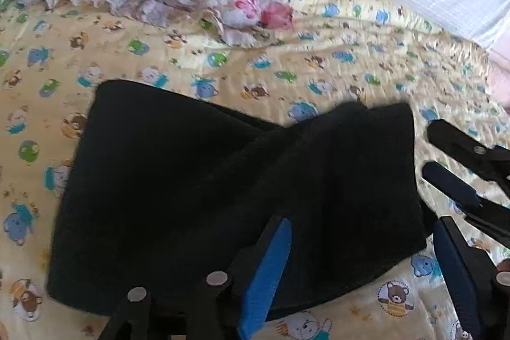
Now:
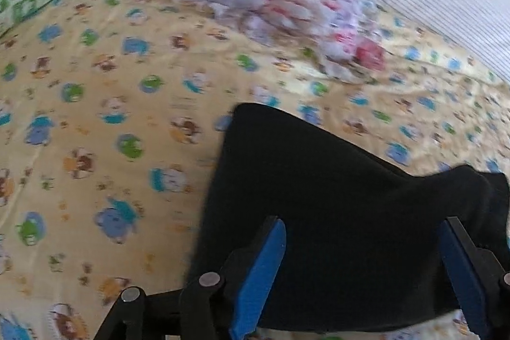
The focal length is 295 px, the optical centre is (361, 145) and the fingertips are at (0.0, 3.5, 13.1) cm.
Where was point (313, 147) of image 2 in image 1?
[173, 115]
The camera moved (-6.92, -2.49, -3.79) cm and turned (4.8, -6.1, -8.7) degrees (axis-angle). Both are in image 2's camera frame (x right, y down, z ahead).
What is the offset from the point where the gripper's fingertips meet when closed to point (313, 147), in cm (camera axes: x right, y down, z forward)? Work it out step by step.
In image 1: (173, 115)
Lens distortion: too large to triangulate
Depth ≈ 20.2 cm
Right of the camera = (x − centre x) × depth ÷ focal length = (313 − 361) × 20.2 ÷ 295 = -3.3 cm
Down from the camera = (y − centre y) × depth ÷ focal length = (147 − 145) × 20.2 ÷ 295 = 0.1 cm
From the fingertips = (right, down, depth) − fingertips = (-3.3, 0.1, 20.2) − (0.0, 3.5, 13.1) = (-3.3, -3.4, 7.1) cm
Between the fingers? no
